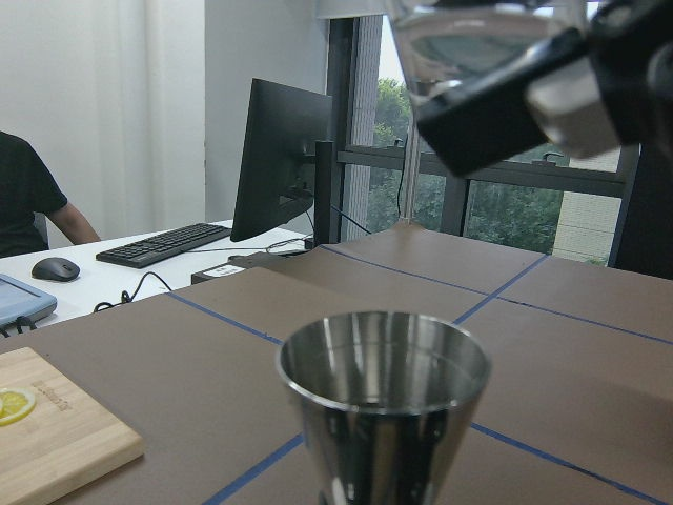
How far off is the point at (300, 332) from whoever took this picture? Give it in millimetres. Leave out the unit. 129
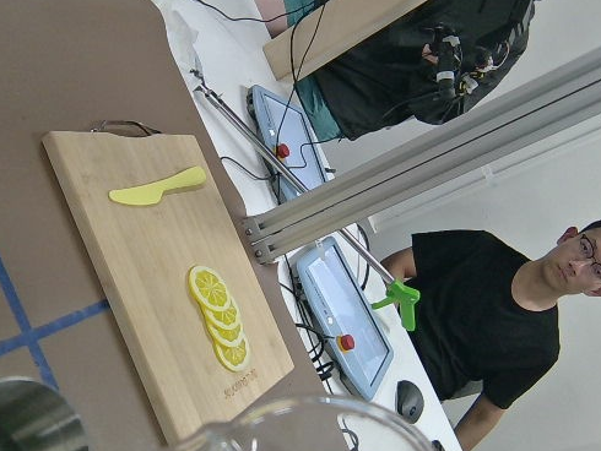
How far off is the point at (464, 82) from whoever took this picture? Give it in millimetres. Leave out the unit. 1308
